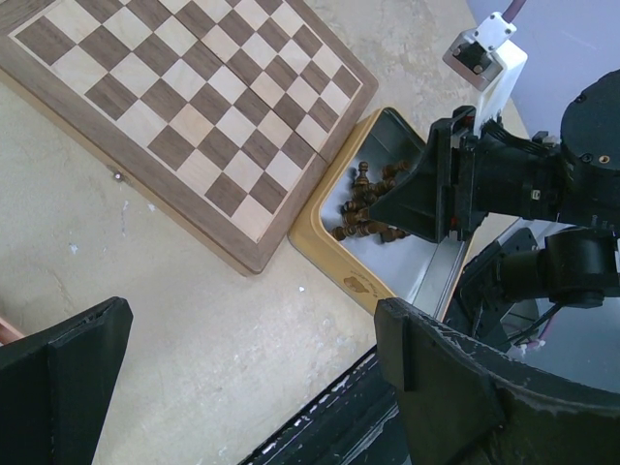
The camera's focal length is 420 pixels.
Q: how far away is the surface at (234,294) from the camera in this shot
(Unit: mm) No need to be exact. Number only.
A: 379
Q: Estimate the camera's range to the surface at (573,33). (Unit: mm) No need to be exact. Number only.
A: 666
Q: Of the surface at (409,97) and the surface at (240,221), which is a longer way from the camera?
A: surface at (409,97)
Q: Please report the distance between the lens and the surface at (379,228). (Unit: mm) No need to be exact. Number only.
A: 471
